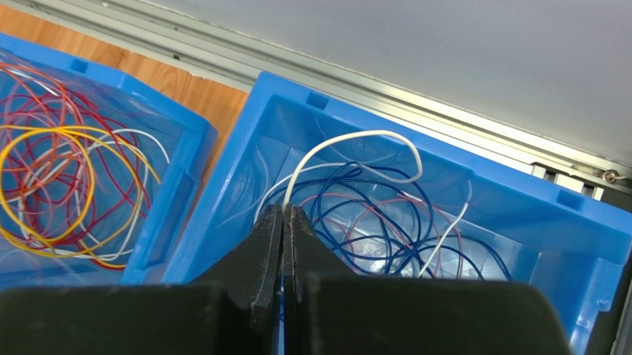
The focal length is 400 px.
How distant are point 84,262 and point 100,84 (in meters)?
0.157

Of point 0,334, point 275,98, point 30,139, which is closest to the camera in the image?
point 0,334

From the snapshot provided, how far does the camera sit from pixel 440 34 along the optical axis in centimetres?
27.9

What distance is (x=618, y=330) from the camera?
1.006 feet

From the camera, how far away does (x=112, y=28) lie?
0.373 m

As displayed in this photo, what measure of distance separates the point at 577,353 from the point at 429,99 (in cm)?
22.3

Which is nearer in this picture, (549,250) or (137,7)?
(549,250)

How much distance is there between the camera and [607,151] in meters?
0.352

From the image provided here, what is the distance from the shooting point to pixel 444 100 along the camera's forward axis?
1.212 ft

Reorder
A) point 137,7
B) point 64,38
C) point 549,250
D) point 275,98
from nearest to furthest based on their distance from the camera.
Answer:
point 275,98 → point 549,250 → point 64,38 → point 137,7

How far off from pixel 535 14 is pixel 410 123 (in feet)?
0.430

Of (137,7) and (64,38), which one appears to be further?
(137,7)

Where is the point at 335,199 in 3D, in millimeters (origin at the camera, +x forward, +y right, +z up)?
(314, 15, -17)

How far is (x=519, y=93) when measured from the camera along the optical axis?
314mm

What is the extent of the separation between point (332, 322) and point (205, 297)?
0.037 ft

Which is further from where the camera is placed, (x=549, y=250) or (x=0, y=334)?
(x=549, y=250)

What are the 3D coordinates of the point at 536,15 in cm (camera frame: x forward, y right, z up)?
(22.9, 12.3, 9.1)

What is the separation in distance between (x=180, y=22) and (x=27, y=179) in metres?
0.202

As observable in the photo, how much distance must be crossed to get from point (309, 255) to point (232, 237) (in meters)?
0.175

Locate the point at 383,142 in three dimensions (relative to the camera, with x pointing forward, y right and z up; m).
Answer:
(0.217, 0.036, 0.019)

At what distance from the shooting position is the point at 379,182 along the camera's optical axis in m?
0.312

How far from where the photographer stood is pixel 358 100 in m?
0.370

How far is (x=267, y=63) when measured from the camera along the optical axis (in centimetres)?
37.2
